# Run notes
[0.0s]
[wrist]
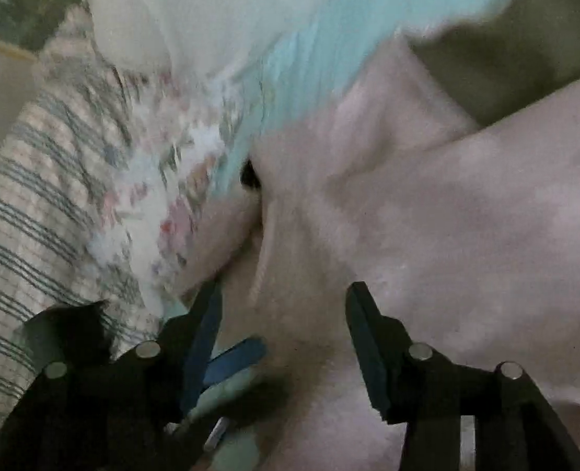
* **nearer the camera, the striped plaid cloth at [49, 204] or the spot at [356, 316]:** The spot at [356, 316].
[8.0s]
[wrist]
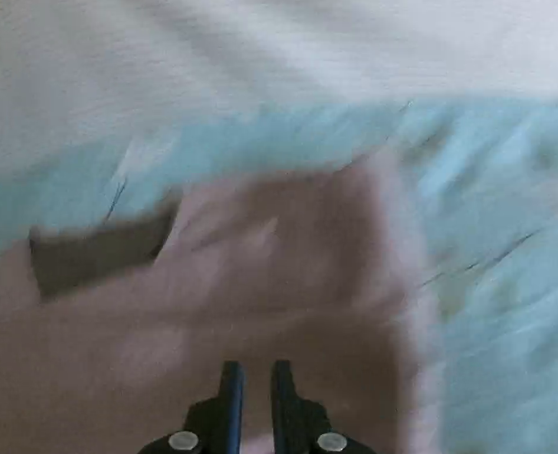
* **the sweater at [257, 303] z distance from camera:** 20.1 cm.
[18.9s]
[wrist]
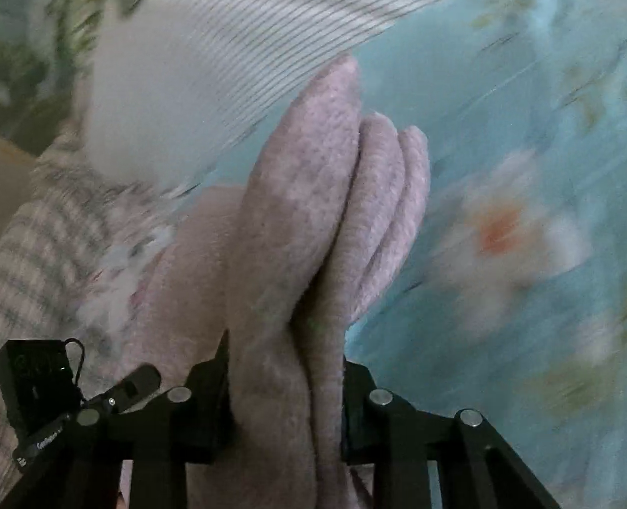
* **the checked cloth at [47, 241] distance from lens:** 53.4 cm.
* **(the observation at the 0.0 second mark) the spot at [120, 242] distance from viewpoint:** 50.6 cm.
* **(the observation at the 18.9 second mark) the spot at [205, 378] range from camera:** 8.5 cm.
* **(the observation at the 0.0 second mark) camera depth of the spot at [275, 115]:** 35.0 cm.
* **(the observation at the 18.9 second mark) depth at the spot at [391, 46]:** 26.6 cm.
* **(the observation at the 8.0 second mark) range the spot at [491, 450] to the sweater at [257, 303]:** 14.5 cm.
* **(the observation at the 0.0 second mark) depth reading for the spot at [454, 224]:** 13.8 cm.
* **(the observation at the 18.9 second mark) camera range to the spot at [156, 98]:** 41.0 cm.
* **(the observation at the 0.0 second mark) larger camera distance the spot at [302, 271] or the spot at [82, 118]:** The spot at [82, 118].
